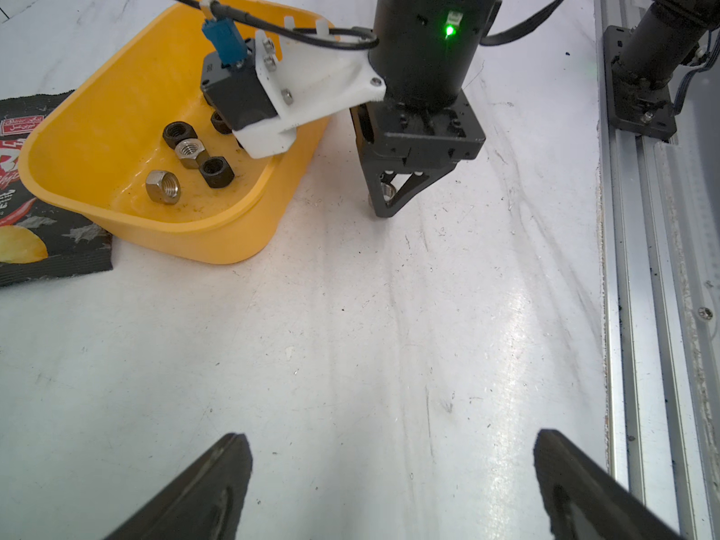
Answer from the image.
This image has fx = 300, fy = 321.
Q1. What's the z-distance of pixel (447, 331) from the camera?
A1. 223 millimetres

Q2. Let me know the depth of pixel (650, 468).
A2. 186 millimetres

Q3. Where along the depth axis is pixel (456, 124), counting from the camera?
A3. 161 millimetres

